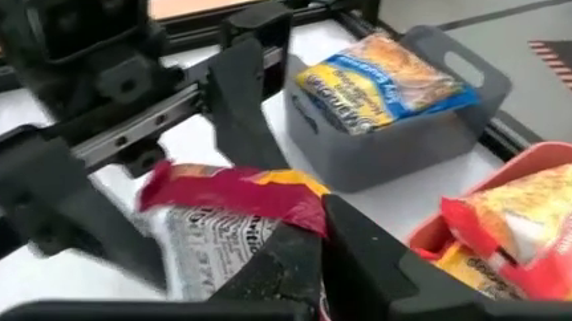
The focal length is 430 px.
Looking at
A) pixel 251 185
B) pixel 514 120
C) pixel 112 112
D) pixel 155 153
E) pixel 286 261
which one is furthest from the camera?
pixel 514 120

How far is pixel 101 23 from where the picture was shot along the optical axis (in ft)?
0.526

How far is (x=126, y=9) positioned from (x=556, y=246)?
9.77 inches

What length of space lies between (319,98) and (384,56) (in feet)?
0.250

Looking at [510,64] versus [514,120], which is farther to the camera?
[510,64]

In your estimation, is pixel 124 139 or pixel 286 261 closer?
pixel 286 261

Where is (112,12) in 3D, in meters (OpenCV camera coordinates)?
(-0.067, -0.057, 0.159)

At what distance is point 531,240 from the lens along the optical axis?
24.3cm

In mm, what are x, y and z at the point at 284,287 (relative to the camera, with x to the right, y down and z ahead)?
(0, 18, 62)

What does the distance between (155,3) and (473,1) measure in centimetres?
243.5

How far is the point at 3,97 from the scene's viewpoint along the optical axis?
18.96 inches

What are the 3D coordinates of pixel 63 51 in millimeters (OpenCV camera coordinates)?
(-86, -42, 160)

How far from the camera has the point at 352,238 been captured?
8.0 cm

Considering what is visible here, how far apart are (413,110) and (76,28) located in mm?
279

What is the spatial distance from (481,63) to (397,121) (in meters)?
0.132

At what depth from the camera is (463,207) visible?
0.268 metres

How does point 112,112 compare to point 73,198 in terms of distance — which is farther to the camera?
point 112,112

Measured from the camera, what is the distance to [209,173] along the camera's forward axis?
114 mm

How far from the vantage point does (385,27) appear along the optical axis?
7.540ft

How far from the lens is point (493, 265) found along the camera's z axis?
255 millimetres

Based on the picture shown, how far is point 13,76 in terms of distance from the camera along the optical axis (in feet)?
1.592

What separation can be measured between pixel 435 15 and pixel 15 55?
8.420ft

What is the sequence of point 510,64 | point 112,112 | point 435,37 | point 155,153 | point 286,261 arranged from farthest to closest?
point 510,64 → point 435,37 → point 155,153 → point 112,112 → point 286,261
